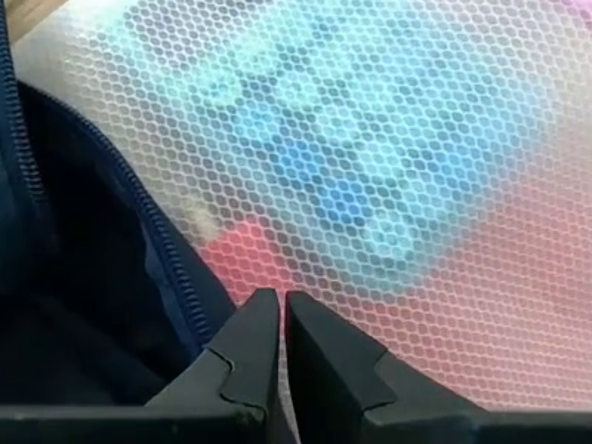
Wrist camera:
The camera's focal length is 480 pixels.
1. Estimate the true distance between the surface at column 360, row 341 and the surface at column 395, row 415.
2.2 centimetres
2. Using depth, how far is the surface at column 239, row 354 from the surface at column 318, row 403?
1.5 centimetres
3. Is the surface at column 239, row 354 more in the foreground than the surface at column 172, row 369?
Yes
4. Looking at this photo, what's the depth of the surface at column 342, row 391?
6.6 centimetres
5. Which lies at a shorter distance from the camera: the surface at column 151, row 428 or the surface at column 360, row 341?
The surface at column 151, row 428
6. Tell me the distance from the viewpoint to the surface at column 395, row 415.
5.8 centimetres
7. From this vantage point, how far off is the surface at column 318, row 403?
7.5 centimetres
